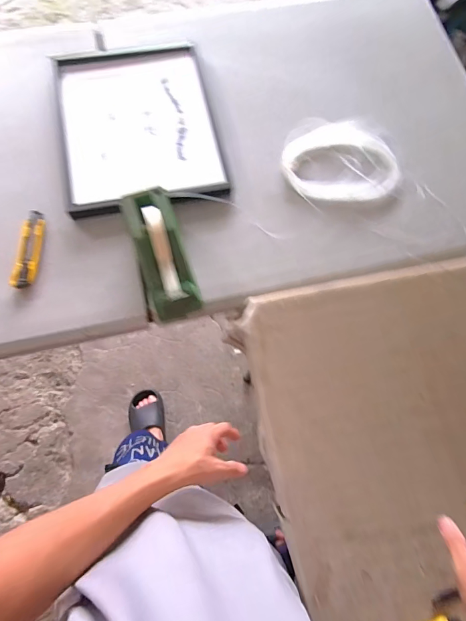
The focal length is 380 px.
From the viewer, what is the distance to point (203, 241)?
2.267 ft

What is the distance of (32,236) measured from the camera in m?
0.68

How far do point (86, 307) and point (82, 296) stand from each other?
0.02 meters

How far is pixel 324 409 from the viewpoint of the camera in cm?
62.8

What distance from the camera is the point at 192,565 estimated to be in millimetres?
300

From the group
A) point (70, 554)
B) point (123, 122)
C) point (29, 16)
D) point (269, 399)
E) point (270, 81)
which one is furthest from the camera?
point (29, 16)

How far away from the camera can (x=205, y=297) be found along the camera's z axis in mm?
672

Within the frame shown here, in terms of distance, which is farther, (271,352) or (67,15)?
(67,15)

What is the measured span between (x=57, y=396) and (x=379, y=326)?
114.3 centimetres

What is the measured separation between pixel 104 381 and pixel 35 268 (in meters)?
0.78

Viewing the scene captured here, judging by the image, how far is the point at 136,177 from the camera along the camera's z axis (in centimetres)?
72.1

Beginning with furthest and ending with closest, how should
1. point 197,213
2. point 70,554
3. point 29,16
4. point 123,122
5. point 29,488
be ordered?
1. point 29,16
2. point 29,488
3. point 123,122
4. point 197,213
5. point 70,554

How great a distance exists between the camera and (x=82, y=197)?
2.288 feet

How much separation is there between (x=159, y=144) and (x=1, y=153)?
33.5 cm

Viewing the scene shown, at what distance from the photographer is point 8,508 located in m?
1.24

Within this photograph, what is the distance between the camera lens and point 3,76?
0.83 metres

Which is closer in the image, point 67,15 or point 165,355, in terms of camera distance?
point 165,355

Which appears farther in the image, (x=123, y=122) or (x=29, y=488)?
(x=29, y=488)

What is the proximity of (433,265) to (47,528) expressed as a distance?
0.72 meters

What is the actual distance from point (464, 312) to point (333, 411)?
0.29 m

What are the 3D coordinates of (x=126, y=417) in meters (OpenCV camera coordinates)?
(-0.371, 0.375, 1.340)

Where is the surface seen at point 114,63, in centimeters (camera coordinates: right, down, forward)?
(-25.2, -52.7, 81.7)

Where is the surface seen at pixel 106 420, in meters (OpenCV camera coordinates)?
(-0.439, 0.383, 1.335)
